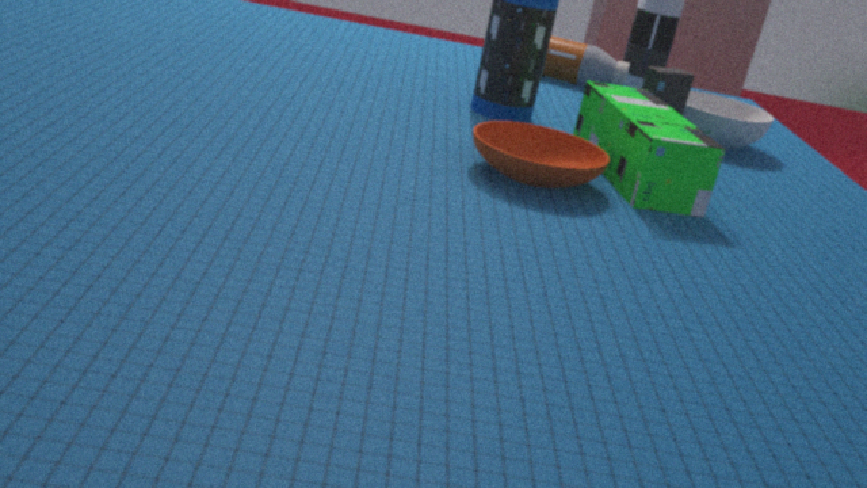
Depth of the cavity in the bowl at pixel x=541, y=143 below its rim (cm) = 2.5
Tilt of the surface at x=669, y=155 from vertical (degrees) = 0
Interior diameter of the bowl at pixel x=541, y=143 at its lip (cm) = 10.4
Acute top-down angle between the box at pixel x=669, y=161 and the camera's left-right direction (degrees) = 82
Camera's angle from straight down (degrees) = 67
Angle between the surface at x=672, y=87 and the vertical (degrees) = 0
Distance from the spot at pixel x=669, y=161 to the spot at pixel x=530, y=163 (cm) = 10.9
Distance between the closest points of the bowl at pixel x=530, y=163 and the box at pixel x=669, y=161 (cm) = 1.4
